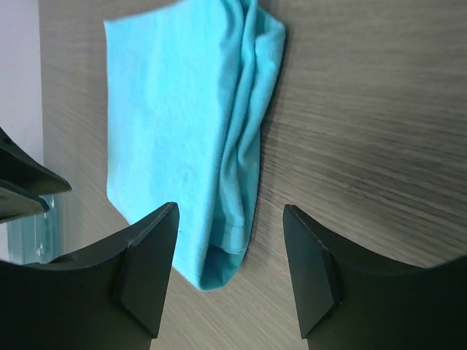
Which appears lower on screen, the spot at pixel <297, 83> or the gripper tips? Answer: the gripper tips
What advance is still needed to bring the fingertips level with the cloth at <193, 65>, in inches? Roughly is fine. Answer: about 4 inches
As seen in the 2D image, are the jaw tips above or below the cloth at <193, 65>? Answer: below
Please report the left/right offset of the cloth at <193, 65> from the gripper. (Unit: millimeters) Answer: 28 millimeters to the left
